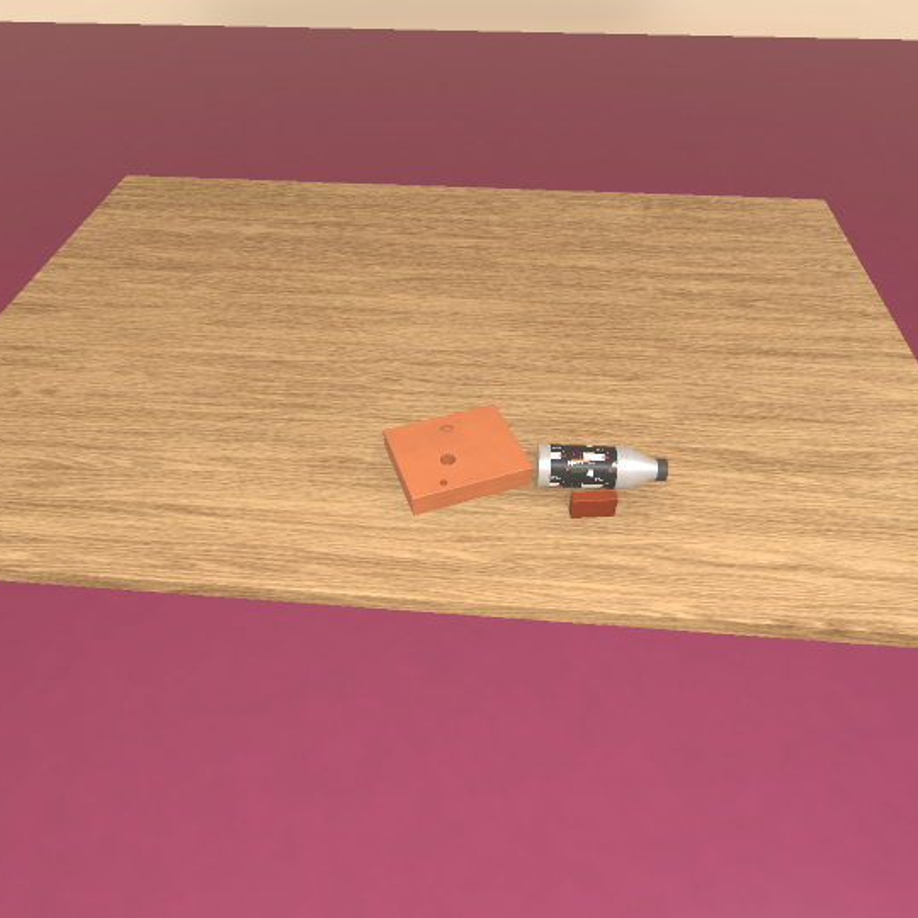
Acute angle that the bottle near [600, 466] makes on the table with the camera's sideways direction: 3°
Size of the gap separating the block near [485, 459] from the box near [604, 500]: 6.4 cm
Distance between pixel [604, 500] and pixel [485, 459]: 16.5 cm
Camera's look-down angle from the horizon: 45°
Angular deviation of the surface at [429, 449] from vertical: 90°
